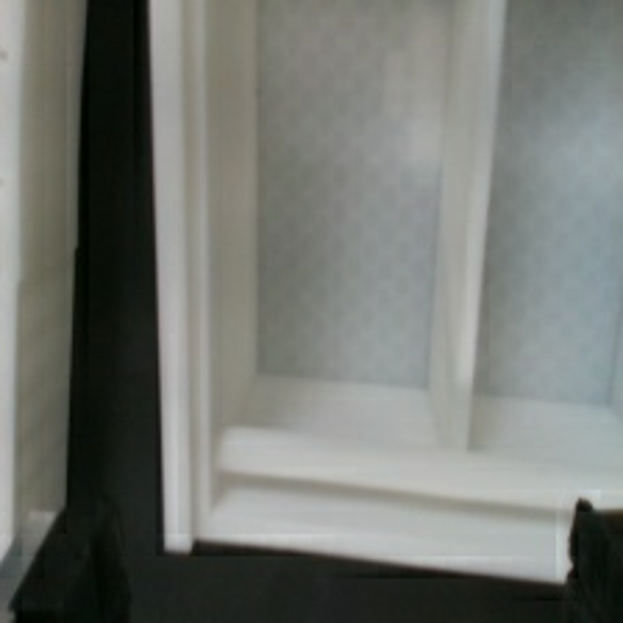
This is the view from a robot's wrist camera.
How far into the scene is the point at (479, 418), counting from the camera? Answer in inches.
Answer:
5.8 in
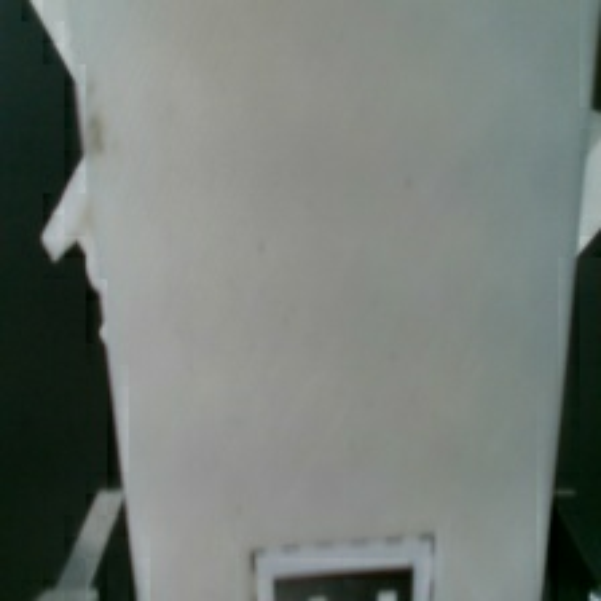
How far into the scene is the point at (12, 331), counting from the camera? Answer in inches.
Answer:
9.4 in
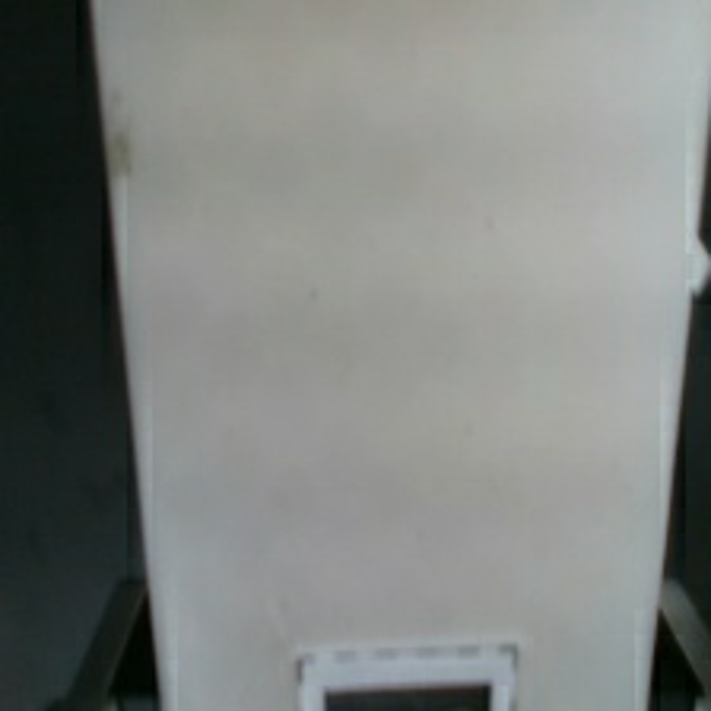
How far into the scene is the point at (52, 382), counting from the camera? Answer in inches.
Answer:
8.7 in
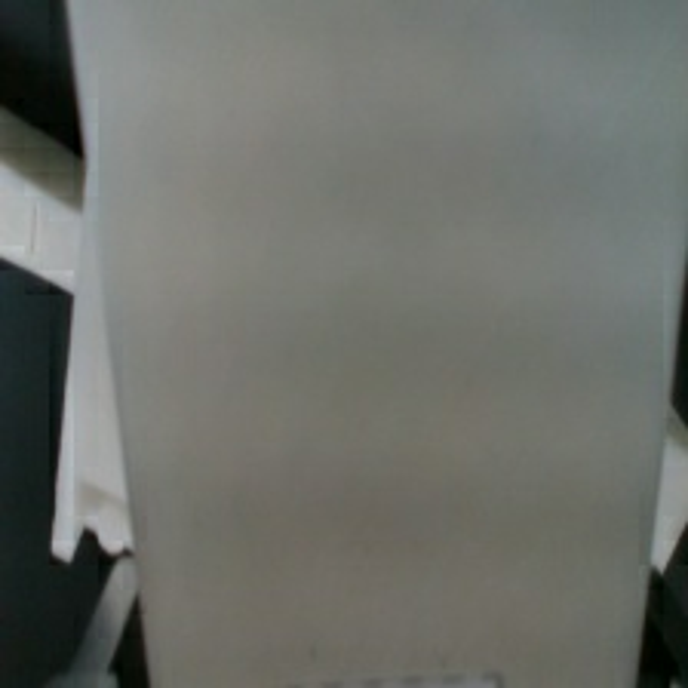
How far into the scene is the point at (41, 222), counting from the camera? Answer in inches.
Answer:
7.9 in
